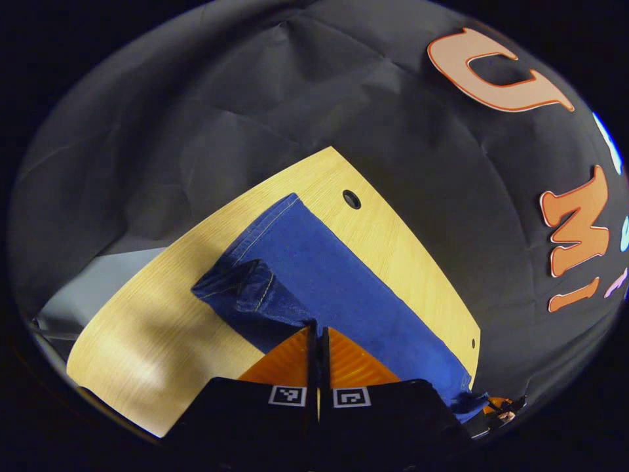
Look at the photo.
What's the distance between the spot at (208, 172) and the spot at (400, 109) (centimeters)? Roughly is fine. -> ~59 cm.
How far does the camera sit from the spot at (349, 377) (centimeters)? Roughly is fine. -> ~7 cm.
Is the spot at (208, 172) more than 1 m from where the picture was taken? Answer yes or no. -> No.
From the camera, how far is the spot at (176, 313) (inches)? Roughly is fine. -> ~7 in.
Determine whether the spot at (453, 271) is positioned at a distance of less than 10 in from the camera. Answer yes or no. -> No.
